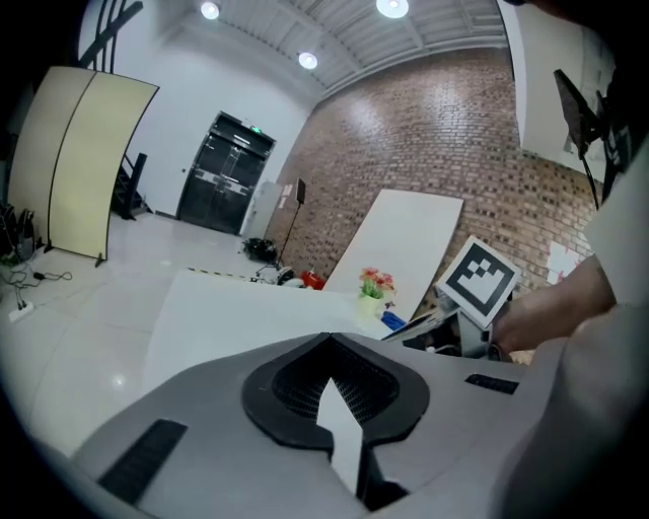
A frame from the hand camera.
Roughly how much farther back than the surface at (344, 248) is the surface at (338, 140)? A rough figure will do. 61 centimeters
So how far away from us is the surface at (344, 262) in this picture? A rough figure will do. 156 centimeters
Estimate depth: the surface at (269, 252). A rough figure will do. 320 centimeters
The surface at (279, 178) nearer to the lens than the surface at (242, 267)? No
